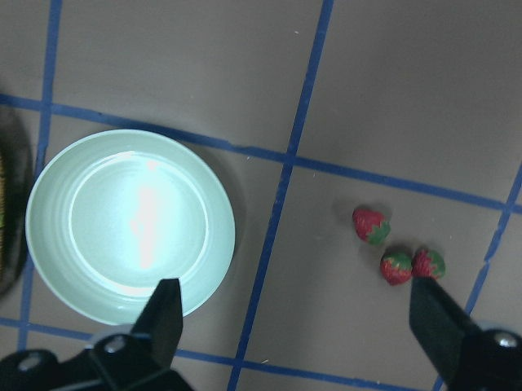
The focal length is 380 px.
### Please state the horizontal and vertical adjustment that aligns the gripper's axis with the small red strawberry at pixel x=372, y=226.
right by 8.6 cm, down by 3.6 cm

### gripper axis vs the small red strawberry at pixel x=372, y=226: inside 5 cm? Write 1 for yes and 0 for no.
0

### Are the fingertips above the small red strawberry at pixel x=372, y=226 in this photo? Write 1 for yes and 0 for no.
0

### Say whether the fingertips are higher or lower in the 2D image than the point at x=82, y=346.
higher

